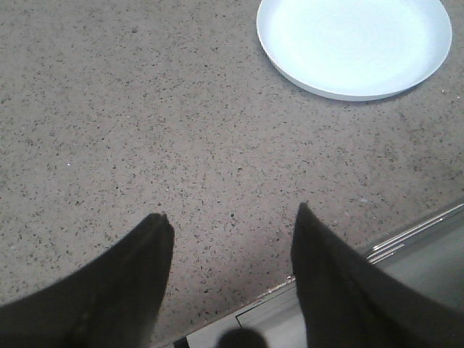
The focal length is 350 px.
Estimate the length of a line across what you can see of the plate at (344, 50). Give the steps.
True size ≈ 16.5 cm
Edges: (264, 50), (449, 50)
Size in pixels = 449 - 264 = 185 px
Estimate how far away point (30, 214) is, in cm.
29.1
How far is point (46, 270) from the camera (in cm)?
26.9
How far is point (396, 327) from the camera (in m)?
0.064
